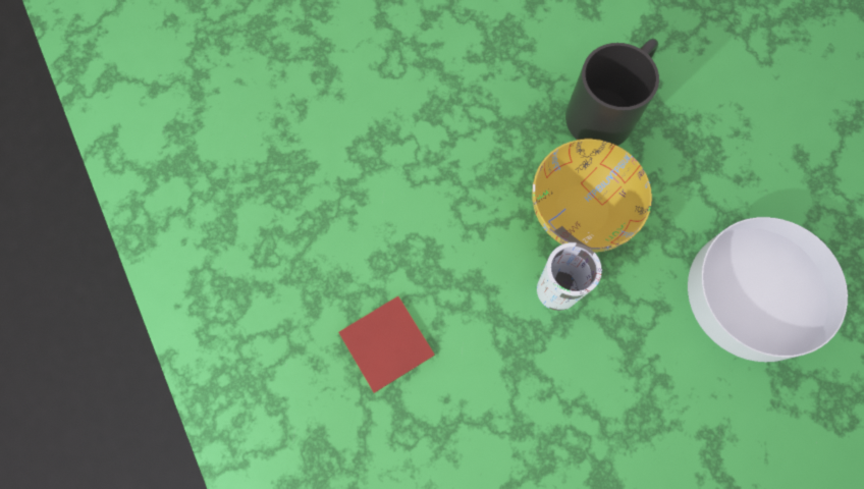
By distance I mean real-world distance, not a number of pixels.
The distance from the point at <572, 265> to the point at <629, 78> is 195 mm.
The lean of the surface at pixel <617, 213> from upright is 52°.
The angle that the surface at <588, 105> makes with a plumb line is 0°.
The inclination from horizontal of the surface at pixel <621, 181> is 50°.
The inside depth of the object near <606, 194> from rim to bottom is 43 mm.
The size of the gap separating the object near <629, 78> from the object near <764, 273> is 126 mm.
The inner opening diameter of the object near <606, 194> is 102 mm.
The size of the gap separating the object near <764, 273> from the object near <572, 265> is 99 mm.
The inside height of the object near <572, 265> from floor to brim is 71 mm.
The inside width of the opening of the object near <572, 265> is 38 mm.
